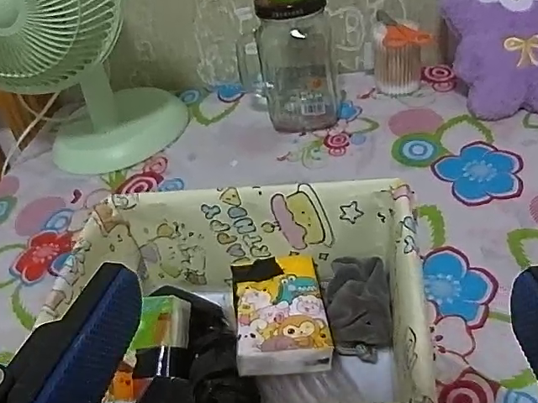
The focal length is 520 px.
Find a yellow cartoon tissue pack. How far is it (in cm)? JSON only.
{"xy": [284, 334], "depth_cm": 25.5}
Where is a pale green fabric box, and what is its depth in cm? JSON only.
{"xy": [186, 239], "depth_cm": 32.0}
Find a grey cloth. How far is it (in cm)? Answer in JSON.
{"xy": [359, 304], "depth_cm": 26.6}
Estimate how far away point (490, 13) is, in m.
0.506
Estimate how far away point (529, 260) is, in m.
0.351
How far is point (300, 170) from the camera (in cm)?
48.5
